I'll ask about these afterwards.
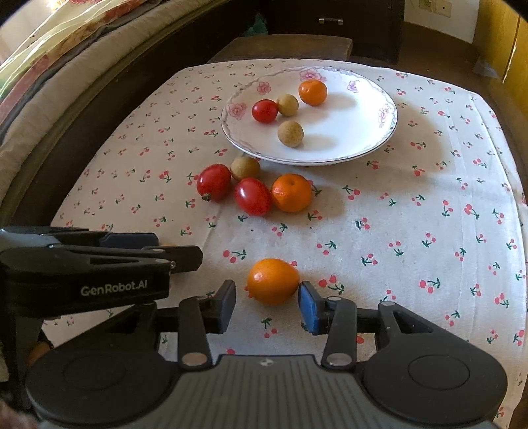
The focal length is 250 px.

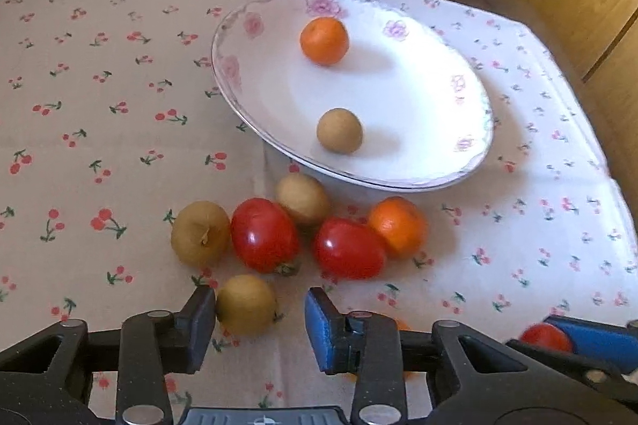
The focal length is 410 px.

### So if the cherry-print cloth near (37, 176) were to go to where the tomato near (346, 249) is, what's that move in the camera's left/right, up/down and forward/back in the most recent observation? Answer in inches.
right: 6.3 inches, down: 1.4 inches, back: 0.6 inches

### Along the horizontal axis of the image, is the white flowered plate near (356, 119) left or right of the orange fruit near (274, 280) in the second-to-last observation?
right

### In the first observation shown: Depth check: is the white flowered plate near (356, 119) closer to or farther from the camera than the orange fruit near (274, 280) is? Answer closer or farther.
farther

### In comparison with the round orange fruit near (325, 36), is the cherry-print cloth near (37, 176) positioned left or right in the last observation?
left

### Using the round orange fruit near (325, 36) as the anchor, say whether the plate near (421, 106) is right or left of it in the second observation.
right

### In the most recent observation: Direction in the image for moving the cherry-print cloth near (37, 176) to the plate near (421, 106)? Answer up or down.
up

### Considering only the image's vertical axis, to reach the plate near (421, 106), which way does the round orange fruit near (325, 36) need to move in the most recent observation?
down

